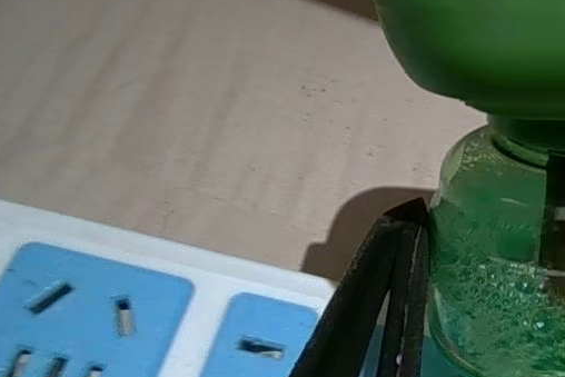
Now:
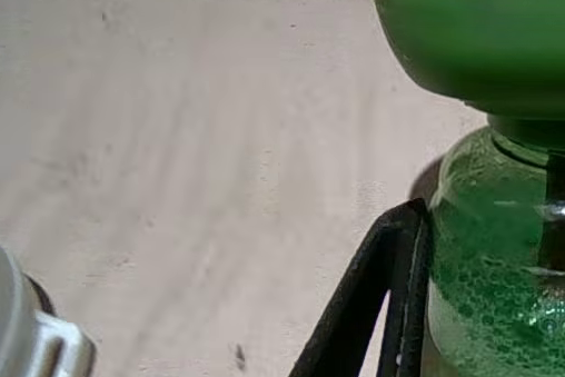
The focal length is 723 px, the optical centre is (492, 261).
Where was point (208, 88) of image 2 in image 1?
out of view
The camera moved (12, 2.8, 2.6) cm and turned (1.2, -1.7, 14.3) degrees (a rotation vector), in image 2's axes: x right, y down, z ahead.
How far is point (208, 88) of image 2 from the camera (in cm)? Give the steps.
Same point in image 1: out of view, so can't triangulate
Depth by eye: about 18.3 cm
